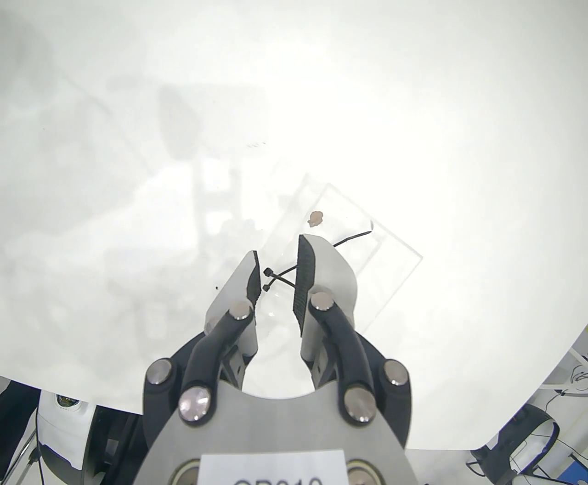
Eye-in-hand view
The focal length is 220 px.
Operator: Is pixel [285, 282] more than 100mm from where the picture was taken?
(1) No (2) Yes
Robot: 2
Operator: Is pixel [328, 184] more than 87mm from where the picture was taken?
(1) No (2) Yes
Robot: 2
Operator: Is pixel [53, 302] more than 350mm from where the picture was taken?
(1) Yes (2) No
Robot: 2
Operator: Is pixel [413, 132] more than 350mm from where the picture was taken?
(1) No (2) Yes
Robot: 1
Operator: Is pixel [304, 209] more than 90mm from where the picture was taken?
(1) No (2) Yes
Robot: 2
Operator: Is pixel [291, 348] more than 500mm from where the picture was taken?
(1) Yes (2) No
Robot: 2
